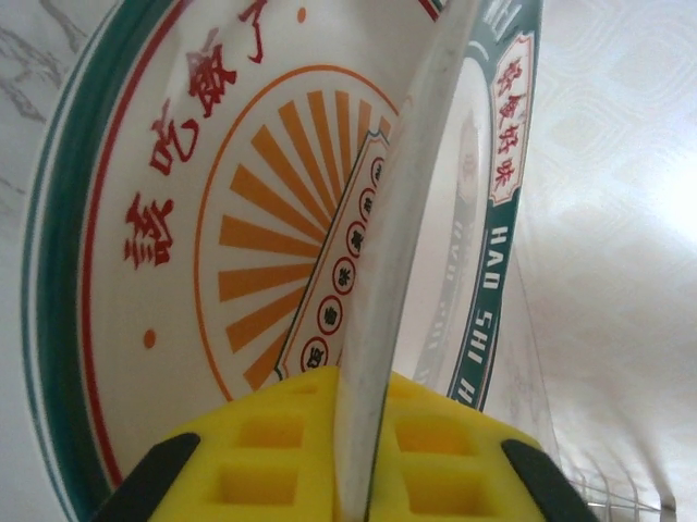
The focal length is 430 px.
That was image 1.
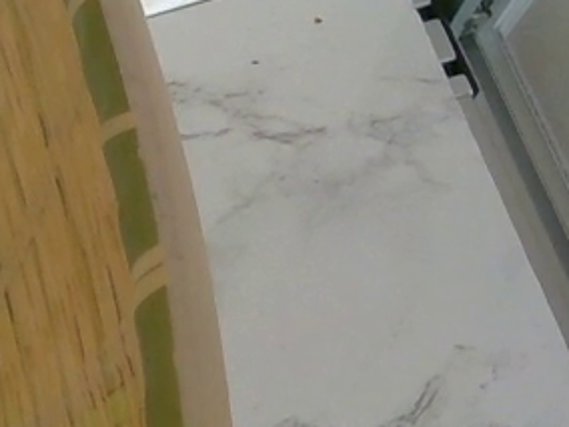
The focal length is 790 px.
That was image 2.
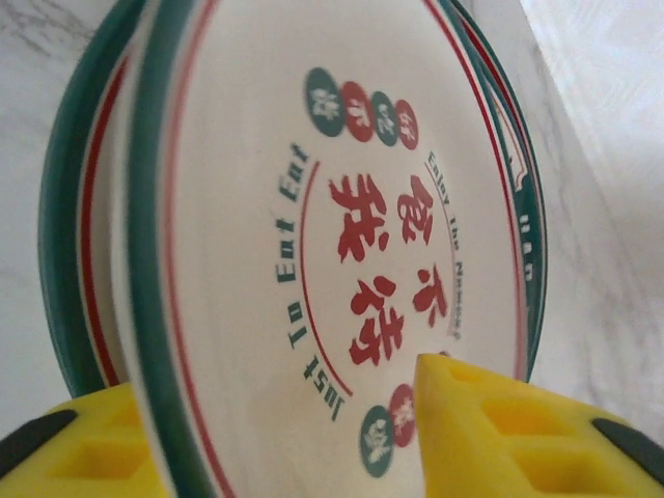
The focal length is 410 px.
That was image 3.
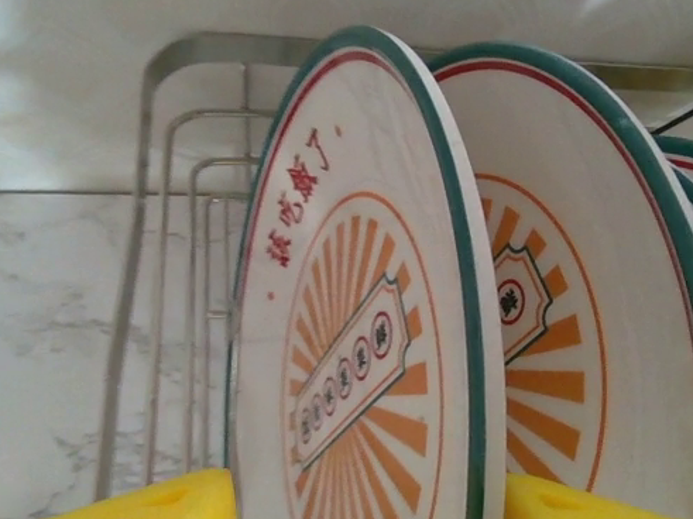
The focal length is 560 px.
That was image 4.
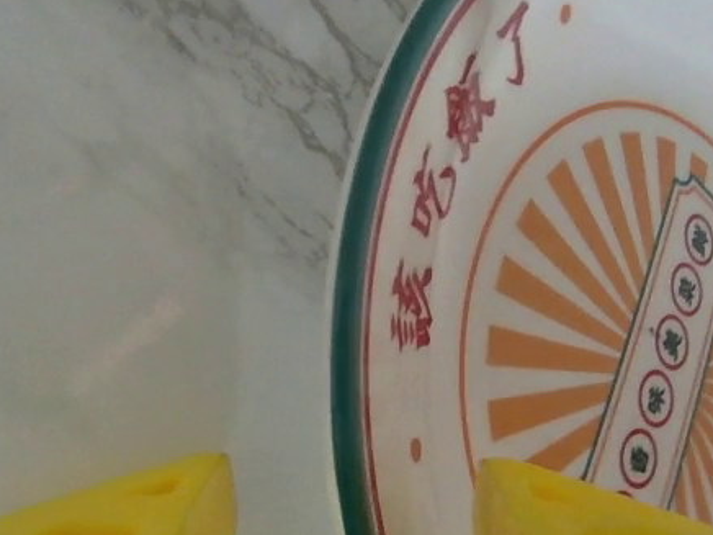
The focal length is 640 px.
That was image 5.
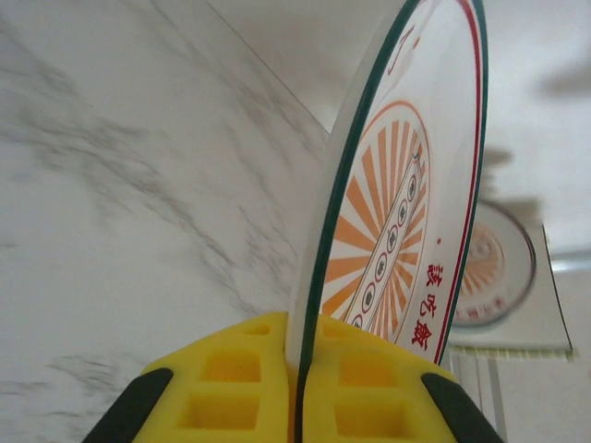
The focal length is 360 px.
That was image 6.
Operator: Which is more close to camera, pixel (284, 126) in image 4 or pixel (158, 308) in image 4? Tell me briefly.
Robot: Pixel (284, 126) in image 4, it seems.
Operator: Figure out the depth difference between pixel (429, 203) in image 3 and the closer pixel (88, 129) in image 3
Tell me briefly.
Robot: Just about 7.6 cm.
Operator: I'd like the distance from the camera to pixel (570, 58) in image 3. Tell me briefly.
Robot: Maybe 26.5 cm.
